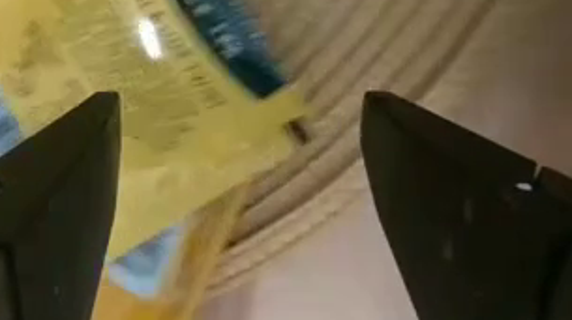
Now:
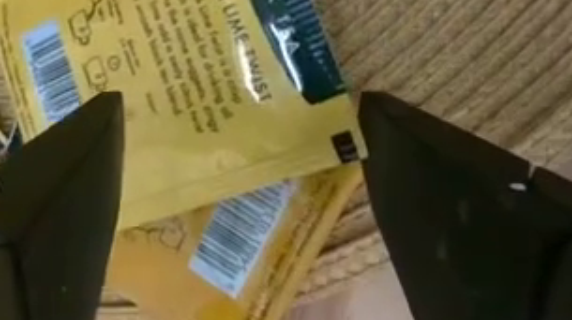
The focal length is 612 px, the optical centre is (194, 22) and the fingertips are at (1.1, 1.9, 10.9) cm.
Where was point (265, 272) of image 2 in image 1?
[177, 271]
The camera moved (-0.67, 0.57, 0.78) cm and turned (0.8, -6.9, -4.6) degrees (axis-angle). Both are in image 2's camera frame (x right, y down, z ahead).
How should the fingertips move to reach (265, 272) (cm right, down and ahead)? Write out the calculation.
Match in image 1: (177, 271)
Lens distortion: small
With the camera's turn undone = (177, 271) rotated by (-0.8, 6.9, 4.6) degrees = (230, 282)
Disparity in x = 230 - 265 = -35 px
Pixels from centre = 230 - 194 = 36 px
Depth = (focal length * move right - pixels from centre * move ahead) / disparity = (612 * (-0.67) - 36 * 0.78) / (-35) = (-410.04 - 28.08) / (-35) = -438.12 / (-35) = 12.5 cm
Right of the camera = (x - centre x) * depth / focal length = (265 - 194) * 12.5 / 612 = 1.5 cm
Down from the camera = (y - centre y) * depth / focal length = (272 - 22) * 12.5 / 612 = 5.1 cm
Offset = (right, down, depth) - fingertips = (1.5, 5.1, 12.5) - (1.1, 1.9, 10.9) = (0.4, 3.2, 1.6) cm
Between the fingers? no
